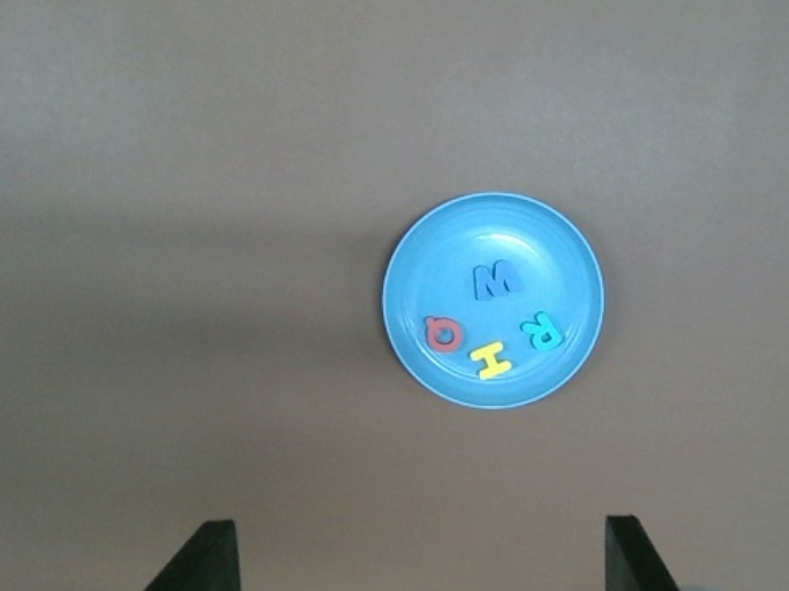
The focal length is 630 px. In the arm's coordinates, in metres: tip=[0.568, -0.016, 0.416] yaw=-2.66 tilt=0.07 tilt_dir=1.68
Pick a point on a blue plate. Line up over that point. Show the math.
Blue plate: at (495, 281)
Where the gripper would land: (458, 281)
Offset right in the picture ≈ 0.033 m
Offset up in the picture ≈ 0.001 m
Picture right, in the arm's axes = (cos(yaw), sin(yaw)) = (cos(-2.66), sin(-2.66)) = (-0.886, -0.463)
Picture up, in the arm's axes = (-sin(yaw), cos(yaw)) = (0.463, -0.886)
Move = offset right × picture right + offset up × picture up = 0.033 × (-0.886, -0.463) + 0.001 × (0.463, -0.886) = (-0.029, -0.016) m
Goal = tip + move = (0.568, -0.016) + (-0.029, -0.016) = (0.539, -0.032) m
Distance to move = √((-0.029)² + (-0.016)²) = 0.033 m
Already lined up (within 0.02 m)? 0.033 ≥ 0.02, so no
